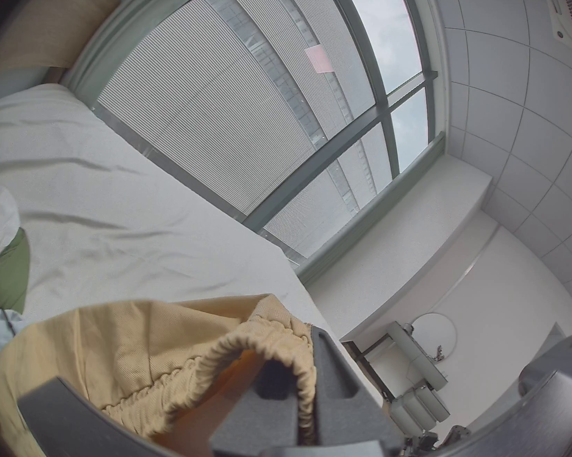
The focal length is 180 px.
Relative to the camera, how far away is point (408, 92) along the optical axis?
123.6 cm

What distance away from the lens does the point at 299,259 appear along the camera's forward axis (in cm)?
206.8

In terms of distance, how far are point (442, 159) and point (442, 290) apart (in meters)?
1.80

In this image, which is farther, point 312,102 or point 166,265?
point 312,102

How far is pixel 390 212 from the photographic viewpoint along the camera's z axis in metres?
2.00

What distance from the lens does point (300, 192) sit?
1521 millimetres

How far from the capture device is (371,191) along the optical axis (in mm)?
1936

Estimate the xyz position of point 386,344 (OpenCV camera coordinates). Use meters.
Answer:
(1.284, 1.515, 1.855)

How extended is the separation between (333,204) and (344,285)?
939mm

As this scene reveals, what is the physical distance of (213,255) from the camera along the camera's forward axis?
708mm

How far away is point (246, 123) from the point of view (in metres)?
1.09

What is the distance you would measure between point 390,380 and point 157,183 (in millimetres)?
3045

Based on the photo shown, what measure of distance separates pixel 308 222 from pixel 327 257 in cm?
51.4

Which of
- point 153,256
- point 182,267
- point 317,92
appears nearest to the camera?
point 153,256

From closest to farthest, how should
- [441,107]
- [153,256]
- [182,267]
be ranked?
1. [153,256]
2. [182,267]
3. [441,107]

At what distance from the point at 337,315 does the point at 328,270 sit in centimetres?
54.5

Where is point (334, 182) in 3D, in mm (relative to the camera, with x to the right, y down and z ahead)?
(445, -437, 1620)

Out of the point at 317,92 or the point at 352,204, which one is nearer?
the point at 317,92

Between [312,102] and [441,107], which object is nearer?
[312,102]

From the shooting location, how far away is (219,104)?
94.4 cm

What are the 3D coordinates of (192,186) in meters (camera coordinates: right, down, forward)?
(-0.648, -0.292, 1.159)

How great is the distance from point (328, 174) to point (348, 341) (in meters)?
2.05

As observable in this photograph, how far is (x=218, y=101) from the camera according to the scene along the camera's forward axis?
3.048ft
